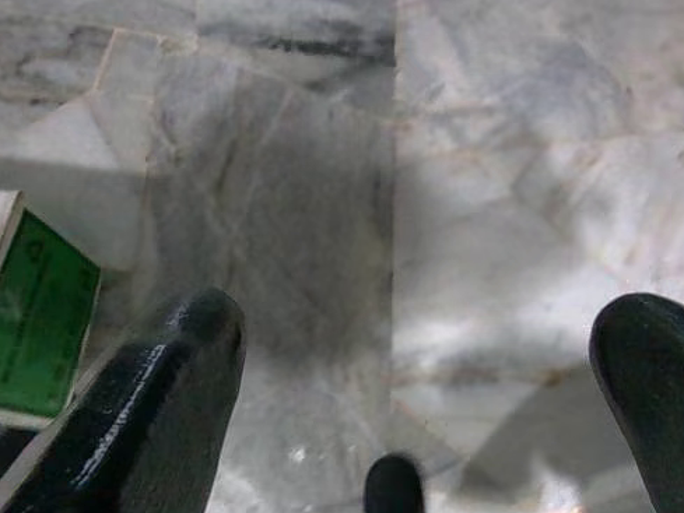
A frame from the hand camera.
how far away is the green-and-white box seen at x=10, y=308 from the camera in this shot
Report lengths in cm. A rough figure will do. 56
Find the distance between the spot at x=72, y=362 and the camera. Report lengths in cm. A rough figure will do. 65
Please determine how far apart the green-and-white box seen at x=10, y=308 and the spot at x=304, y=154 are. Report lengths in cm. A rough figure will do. 36
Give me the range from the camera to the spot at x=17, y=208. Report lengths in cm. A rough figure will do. 56
